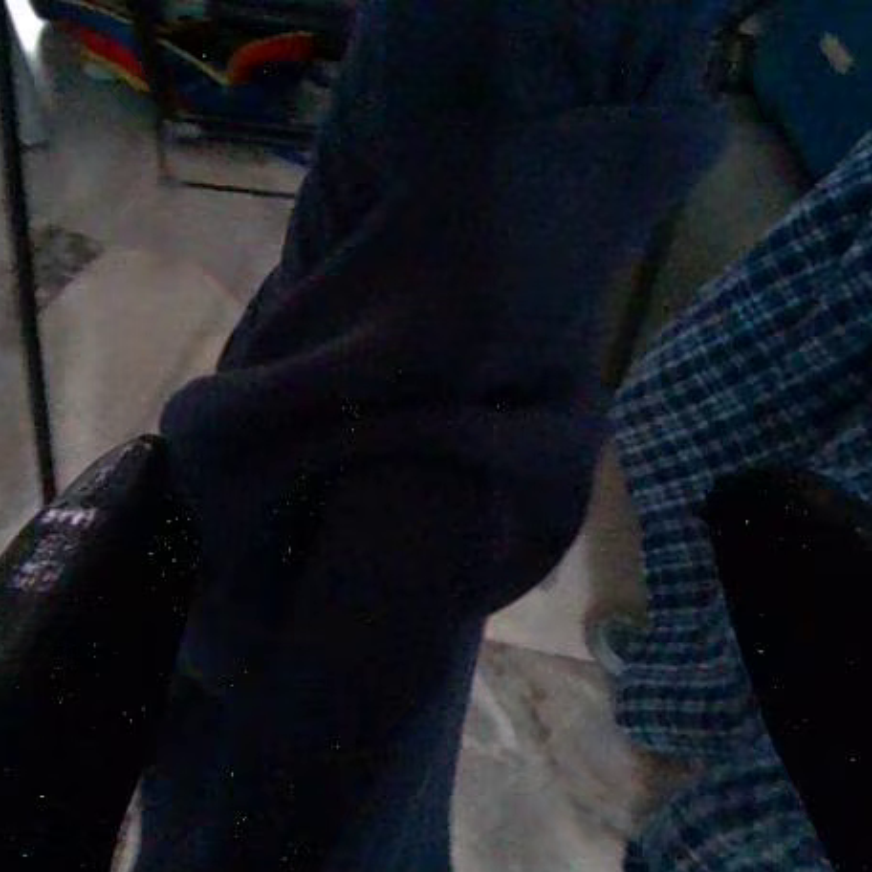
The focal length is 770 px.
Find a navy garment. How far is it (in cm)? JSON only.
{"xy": [383, 454], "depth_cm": 9.1}
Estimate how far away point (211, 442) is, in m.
0.095
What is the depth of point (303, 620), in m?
0.090
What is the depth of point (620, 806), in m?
0.770
